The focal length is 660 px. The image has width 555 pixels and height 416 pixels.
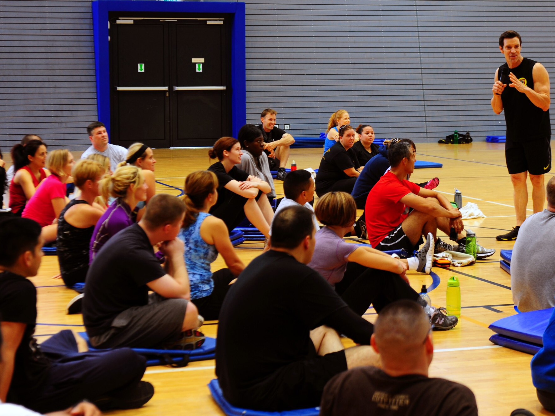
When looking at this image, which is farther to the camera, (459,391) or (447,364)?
(447,364)

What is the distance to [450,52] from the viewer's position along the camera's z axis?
1871 centimetres

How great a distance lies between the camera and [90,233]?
539 centimetres

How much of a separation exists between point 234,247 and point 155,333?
342 cm

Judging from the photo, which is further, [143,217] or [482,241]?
[482,241]

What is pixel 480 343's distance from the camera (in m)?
4.29

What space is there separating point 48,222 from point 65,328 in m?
1.96

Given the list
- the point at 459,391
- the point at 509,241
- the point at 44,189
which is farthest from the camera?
the point at 509,241

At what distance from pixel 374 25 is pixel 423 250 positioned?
1354cm

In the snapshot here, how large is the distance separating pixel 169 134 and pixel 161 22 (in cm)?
273

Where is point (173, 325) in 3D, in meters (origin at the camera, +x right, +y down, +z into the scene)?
(-0.60, 0.68, 3.81)

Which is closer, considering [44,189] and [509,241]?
[44,189]

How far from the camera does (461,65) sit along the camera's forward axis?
61.8 feet

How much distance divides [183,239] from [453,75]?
16050mm

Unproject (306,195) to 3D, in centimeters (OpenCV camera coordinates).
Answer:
(23, -9, 513)

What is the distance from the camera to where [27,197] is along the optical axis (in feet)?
23.0

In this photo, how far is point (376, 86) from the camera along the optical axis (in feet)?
60.1

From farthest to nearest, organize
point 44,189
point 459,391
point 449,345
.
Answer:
point 44,189, point 449,345, point 459,391

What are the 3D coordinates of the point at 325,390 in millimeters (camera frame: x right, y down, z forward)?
(146, 556, 2008)

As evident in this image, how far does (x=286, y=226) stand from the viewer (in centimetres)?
293

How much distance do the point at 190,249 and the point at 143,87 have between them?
40.7 feet

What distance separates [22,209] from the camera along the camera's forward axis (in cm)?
714

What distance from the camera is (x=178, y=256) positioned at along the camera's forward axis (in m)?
3.84
